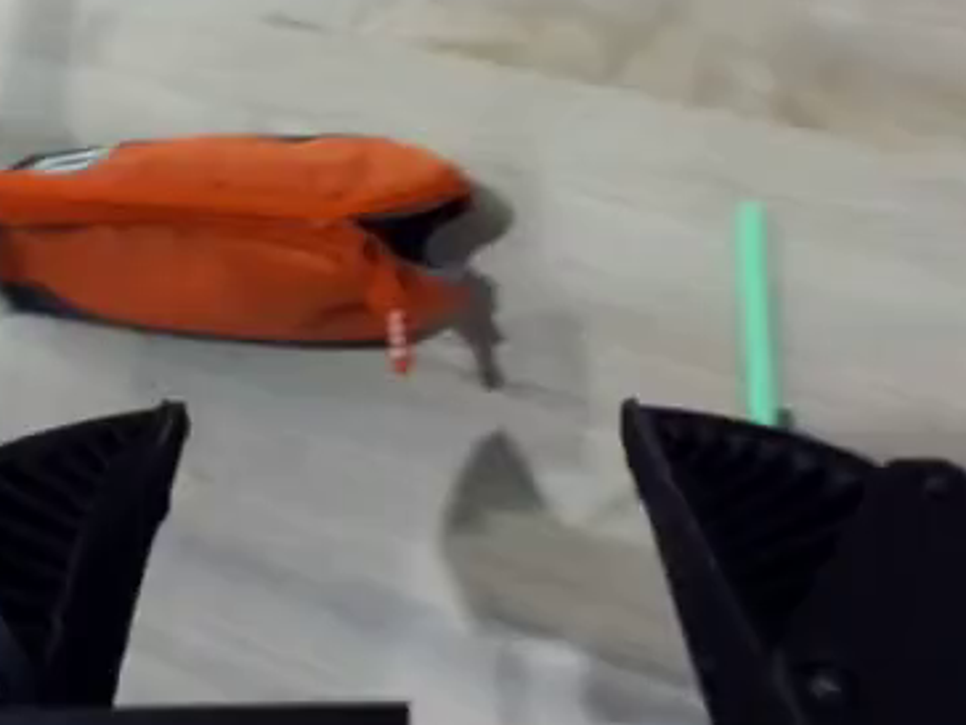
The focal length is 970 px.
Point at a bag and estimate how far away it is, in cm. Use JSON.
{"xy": [229, 235], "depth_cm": 34.9}
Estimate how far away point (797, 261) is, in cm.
38.0
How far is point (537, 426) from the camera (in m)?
0.40
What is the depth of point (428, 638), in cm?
40.1
